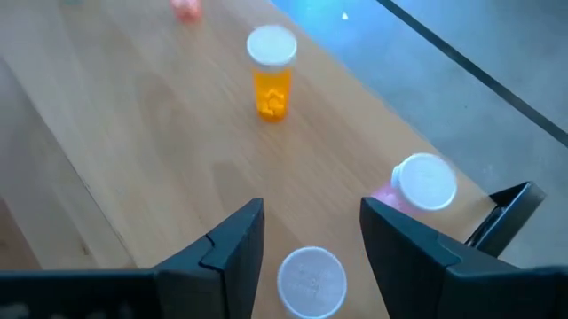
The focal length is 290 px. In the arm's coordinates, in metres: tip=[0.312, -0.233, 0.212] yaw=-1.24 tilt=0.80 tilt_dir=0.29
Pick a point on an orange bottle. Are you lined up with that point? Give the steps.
Orange bottle: at (272, 75)
Going straight down, the gripper lands at: (301, 240)
Error right in the picture ≈ -0.019 m
Error up in the picture ≈ 0.076 m
Picture right, in the arm's axes = (cos(yaw), sin(yaw)) = (cos(-1.24), sin(-1.24)) = (0.325, -0.946)
Picture up, in the arm's axes = (-sin(yaw), cos(yaw)) = (0.946, 0.325)
Move = error right × picture right + error up × picture up = -0.019 × (0.325, -0.946) + 0.076 × (0.946, 0.325) = (0.066, 0.043) m
Goal = tip + move = (0.312, -0.233) + (0.066, 0.043) = (0.378, -0.190) m
Distance to move = √(0.066² + 0.043²) = 0.079 m
Lined up (within 0.02 m)? 0.079 ≥ 0.02, so no
